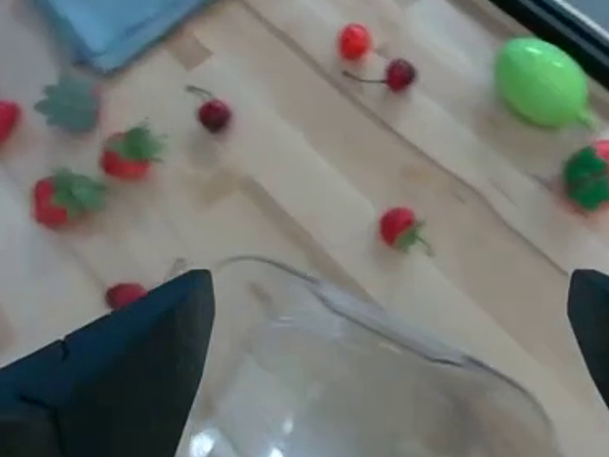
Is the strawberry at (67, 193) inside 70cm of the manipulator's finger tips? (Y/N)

Y

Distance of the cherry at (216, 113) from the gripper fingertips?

It measures 29.0cm.

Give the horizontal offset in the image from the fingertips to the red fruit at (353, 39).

1.3cm to the left or so.

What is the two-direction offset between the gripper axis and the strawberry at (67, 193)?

The sideways and vertical offset from the gripper's axis to the strawberry at (67, 193) is 20.0cm to the left and 6.1cm down.

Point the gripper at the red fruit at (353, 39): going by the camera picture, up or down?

Go up to aim at the red fruit at (353, 39).

